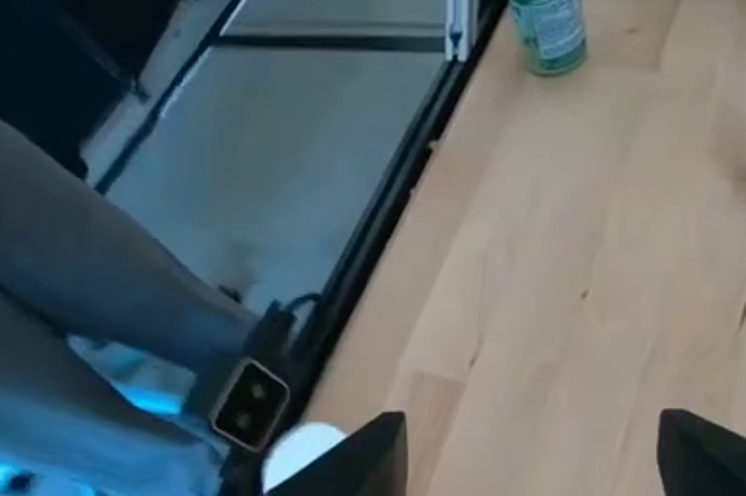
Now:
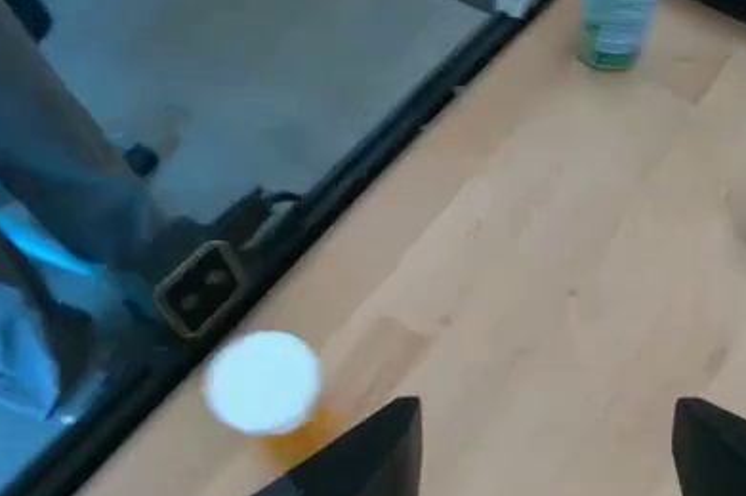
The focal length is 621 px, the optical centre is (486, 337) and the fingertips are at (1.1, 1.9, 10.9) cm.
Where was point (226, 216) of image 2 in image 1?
[252, 336]
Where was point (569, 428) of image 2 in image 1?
[610, 426]
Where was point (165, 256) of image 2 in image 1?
[211, 388]
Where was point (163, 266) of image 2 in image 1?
[209, 397]
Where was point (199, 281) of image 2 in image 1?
[247, 399]
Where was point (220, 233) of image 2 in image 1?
[249, 352]
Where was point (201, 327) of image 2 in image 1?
[262, 439]
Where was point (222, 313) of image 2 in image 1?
[278, 420]
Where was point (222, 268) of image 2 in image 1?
[263, 380]
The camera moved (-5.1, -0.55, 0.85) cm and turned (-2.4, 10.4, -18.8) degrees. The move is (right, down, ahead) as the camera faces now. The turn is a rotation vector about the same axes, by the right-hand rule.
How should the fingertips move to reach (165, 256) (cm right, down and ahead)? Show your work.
Match in image 1: (211, 388)
Lens distortion: small
Without the rotation = (211, 388) rotated by (2.4, -10.4, 18.8) degrees = (67, 246)
Parallax in x = 67 − 165 = -98 px
Pixels from centre = 67 − 486 = -419 px
Depth = (focal length × move right − pixels from centre × move ahead) ÷ parallax = (621 × (-5.1) − (-419) × 0.85) ÷ (-98) = (-3167.1 − (-356.15)) ÷ (-98) = -2810.95 ÷ (-98) = 28.7 cm
Right of the camera = (x − centre x) × depth ÷ focal length = (165 − 486) × 28.7 ÷ 621 = -14.8 cm
Down from the camera = (y − centre y) × depth ÷ focal length = (256 − 337) × 28.7 ÷ 621 = -3.7 cm
Offset = (right, down, depth) − fingertips = (-14.8, -3.7, 28.7) − (1.1, 1.9, 10.9) = (-15.9, -5.6, 17.8) cm
Between the fingers? no
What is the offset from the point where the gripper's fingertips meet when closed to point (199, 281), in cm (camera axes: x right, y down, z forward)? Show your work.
Match in image 1: (247, 399)
Lens distortion: small
Without the rotation = (247, 399) rotated by (2.4, -10.4, 18.8) degrees = (105, 271)
Parallax in x = 105 − 199 = -94 px
Pixels from centre = 105 − 486 = -381 px
Depth = (focal length × move right − pixels from centre × move ahead) ÷ parallax = (621 × (-5.1) − (-381) × 0.85) ÷ (-94) = (-3167.1 − (-323.85)) ÷ (-94) = -2843.25 ÷ (-94) = 30.2 cm
Right of the camera = (x − centre x) × depth ÷ focal length = (199 − 486) × 30.2 ÷ 621 = -14.0 cm
Down from the camera = (y − centre y) × depth ÷ focal length = (281 − 337) × 30.2 ÷ 621 = -2.7 cm
Offset = (right, down, depth) − fingertips = (-14.0, -2.7, 30.2) − (1.1, 1.9, 10.9) = (-15.1, -4.6, 19.3) cm
Between the fingers? no
